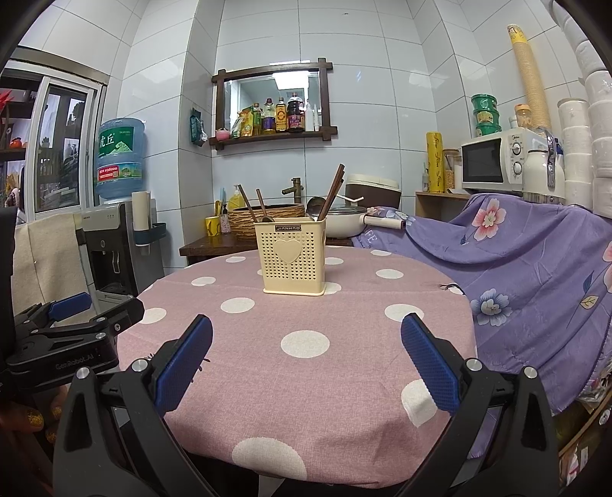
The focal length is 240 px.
Q1. Across the image, toward the cream slotted utensil holder @ (290, 244), which way does the microwave @ (493, 159) need to go? Left or right?
A1. left

Q2. For the microwave @ (493, 159), the stationary target, which direction must the pot @ (345, 221) be moved horizontally in the image?
A2. right

Q3. can you tell me if the cream slotted utensil holder @ (290, 244) is down or up from the microwave @ (493, 159) in the picture?
A3. down

Q4. Would the cream slotted utensil holder @ (290, 244) be too wide for fingers opened to 0.078 m?
A4. yes

Q5. What is the depth of the cream slotted utensil holder @ (290, 244) relative to the microwave @ (493, 159), as seen from the camera: farther or closer?
A5. closer

